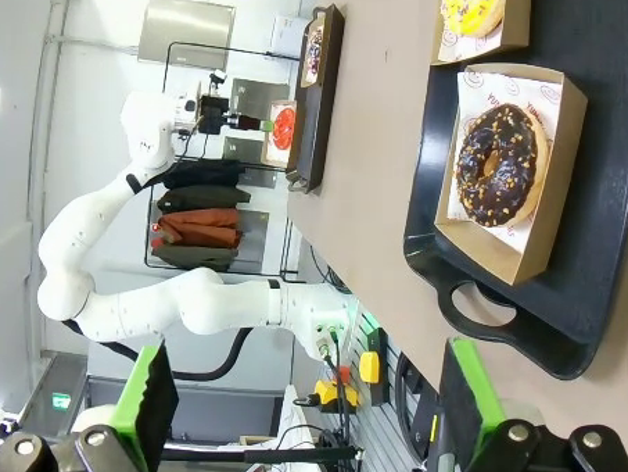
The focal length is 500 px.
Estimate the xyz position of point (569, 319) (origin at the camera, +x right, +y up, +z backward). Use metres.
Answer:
(0.171, -0.058, -0.306)

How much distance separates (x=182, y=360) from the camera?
434.7 centimetres

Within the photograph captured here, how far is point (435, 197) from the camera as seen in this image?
49.4 cm

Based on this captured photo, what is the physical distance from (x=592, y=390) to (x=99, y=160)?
13.989ft

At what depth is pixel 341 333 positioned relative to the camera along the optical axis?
113.4 cm

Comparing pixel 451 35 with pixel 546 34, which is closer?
pixel 546 34

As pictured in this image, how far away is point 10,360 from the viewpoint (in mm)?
3364

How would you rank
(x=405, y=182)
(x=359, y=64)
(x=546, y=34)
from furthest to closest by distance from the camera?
(x=359, y=64) > (x=405, y=182) > (x=546, y=34)

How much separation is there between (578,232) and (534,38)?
6.40 inches

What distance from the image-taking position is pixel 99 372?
4.317m

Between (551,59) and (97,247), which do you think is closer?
(551,59)

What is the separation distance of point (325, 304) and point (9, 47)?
9.675ft

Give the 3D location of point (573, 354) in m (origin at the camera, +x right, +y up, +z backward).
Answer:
(0.164, -0.076, -0.284)

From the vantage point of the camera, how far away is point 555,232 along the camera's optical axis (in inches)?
12.68

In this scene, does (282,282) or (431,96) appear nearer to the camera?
(431,96)

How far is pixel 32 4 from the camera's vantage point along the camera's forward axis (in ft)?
9.666

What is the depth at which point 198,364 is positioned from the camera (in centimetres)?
438.3

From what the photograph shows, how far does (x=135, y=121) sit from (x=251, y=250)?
343.9 cm

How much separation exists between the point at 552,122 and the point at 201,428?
4.763 metres

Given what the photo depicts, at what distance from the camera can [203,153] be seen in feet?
13.779

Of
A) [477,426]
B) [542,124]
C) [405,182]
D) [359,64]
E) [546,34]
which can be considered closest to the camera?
[477,426]

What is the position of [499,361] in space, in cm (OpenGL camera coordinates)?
(15.1, -10.3, -38.3)

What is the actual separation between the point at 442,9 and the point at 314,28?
24.82 inches
